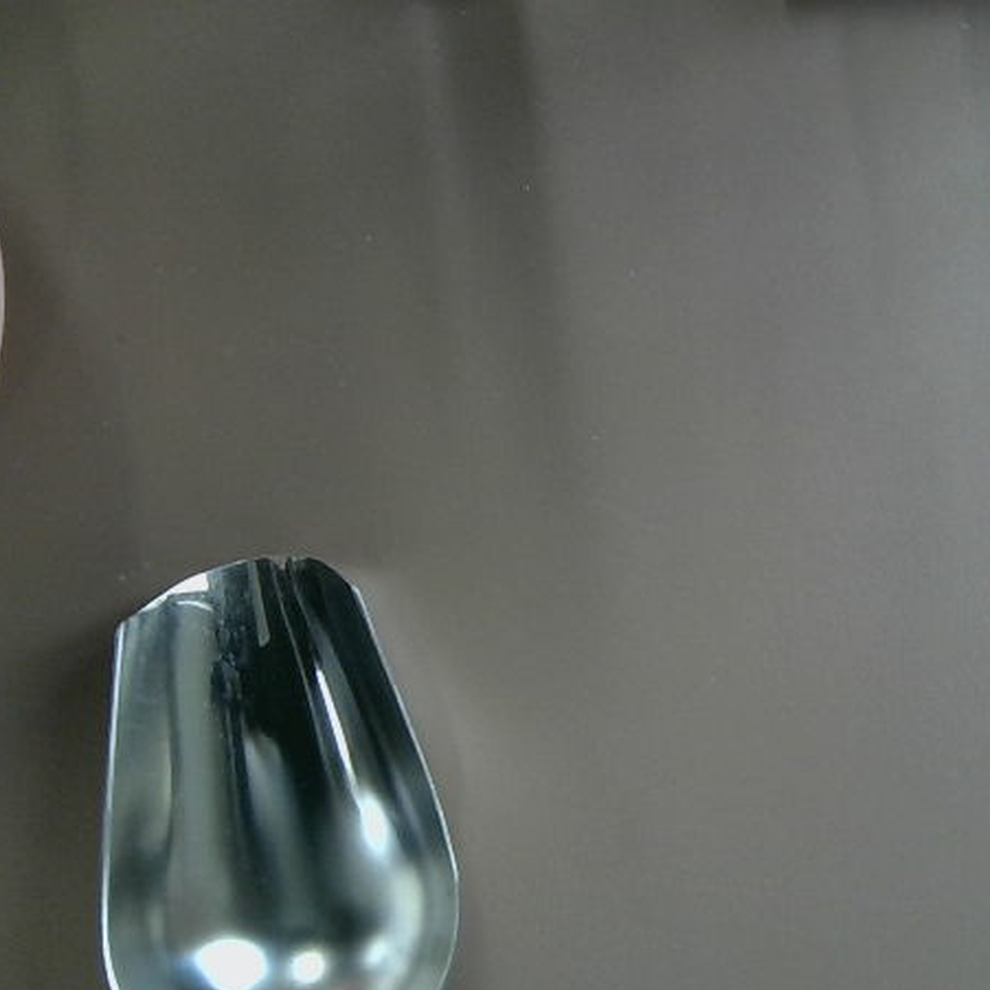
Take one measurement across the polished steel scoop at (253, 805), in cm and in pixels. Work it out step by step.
Physical size ≈ 9.2 cm
Edges: (104, 805), (437, 805)
Size in the image = 437 - 104 = 333 px
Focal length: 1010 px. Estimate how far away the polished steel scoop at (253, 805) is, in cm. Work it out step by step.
Distance from the camera = focal length · physical size / size in the image = 1010 · 9.2 / 333 = 27.9 cm
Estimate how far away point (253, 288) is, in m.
0.309
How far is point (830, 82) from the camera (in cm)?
31.9
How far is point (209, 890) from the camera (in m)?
0.285
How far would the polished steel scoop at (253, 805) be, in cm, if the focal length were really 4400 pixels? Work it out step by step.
Distance from the camera = focal length · physical size / size in the image = 4400 · 9.2 / 333 = 121.6 cm
